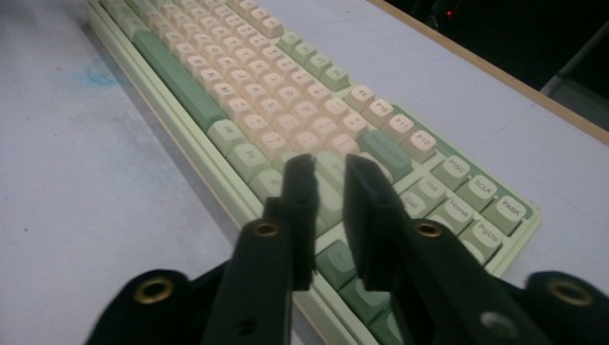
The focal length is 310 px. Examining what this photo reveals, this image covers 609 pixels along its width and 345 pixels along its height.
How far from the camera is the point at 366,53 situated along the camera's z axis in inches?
14.37

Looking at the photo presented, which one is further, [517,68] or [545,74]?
[517,68]

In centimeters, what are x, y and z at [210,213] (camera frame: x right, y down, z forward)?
(-5.4, 2.4, 18.0)

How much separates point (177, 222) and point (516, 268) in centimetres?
21.4

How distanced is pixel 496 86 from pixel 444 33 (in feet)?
5.481

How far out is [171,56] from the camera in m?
0.229

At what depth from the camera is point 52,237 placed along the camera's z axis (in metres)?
0.152

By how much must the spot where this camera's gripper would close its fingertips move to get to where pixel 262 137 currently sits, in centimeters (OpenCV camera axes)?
(-3.4, -2.7, 7.5)

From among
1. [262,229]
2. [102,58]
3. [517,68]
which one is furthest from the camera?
[517,68]

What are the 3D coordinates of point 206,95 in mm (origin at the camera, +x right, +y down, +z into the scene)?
(-65, -51, 207)

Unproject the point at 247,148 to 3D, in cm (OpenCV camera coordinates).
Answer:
(-3.2, -1.4, 18.1)

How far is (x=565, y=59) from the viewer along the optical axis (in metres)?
1.301

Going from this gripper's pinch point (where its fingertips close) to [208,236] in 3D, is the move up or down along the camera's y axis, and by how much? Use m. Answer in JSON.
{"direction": "down", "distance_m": 0.028}

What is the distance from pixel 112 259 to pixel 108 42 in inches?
7.51

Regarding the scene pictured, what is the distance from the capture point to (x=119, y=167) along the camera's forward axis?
187 mm

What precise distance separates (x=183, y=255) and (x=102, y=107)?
0.132m

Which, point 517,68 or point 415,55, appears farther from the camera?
point 517,68

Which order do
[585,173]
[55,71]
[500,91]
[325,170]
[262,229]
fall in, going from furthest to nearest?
[500,91] → [585,173] → [55,71] → [325,170] → [262,229]

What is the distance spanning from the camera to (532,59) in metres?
1.410

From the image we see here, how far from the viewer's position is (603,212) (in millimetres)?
262

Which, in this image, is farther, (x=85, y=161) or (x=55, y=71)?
(x=55, y=71)

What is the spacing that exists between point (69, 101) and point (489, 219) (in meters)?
0.284

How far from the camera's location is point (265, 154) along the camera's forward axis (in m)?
0.185

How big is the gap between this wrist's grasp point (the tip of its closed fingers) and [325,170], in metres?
0.069

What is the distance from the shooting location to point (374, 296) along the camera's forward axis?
0.136 m

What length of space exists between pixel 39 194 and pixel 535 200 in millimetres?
341

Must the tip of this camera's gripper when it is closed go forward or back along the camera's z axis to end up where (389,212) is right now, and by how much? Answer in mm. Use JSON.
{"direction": "back", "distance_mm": 37}
